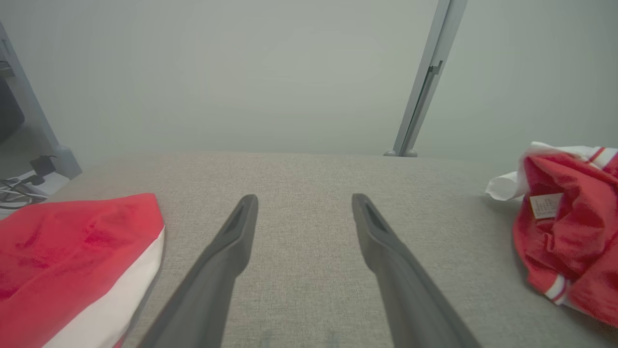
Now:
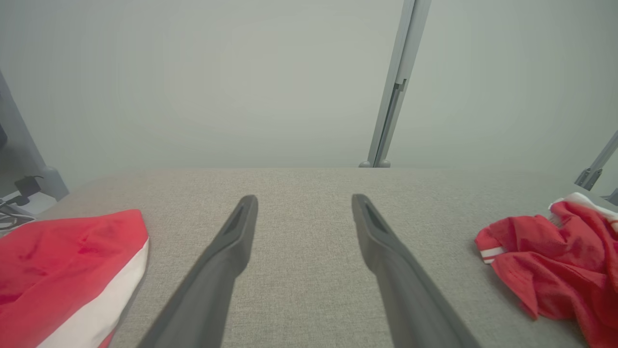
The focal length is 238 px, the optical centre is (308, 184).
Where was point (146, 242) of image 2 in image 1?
[161, 231]
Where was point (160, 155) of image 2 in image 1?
[175, 137]
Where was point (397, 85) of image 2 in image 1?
[431, 68]
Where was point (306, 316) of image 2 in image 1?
[350, 329]
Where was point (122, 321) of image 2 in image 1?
[134, 325]
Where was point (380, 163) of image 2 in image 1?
[407, 152]
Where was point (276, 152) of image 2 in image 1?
[296, 137]
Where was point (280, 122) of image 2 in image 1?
[302, 104]
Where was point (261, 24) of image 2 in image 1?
out of view
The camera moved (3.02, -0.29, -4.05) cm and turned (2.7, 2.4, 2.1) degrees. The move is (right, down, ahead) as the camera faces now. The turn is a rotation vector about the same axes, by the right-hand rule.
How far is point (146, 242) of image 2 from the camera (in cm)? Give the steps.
Same point in image 1: (161, 231)
Lens distortion: small
Without the rotation = (161, 231) rotated by (-2.7, -2.4, -2.1) degrees = (147, 250)
Shift in y = 250 - 242 = 8 px, too small to triangulate
Depth ≈ 26.2 cm
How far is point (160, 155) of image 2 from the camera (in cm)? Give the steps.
Same point in image 1: (175, 137)
Lens distortion: small
Without the rotation = (175, 137) rotated by (-2.7, -2.4, -2.1) degrees = (161, 153)
Shift in y = 153 - 155 = -2 px, too small to triangulate
Depth ≈ 68.2 cm
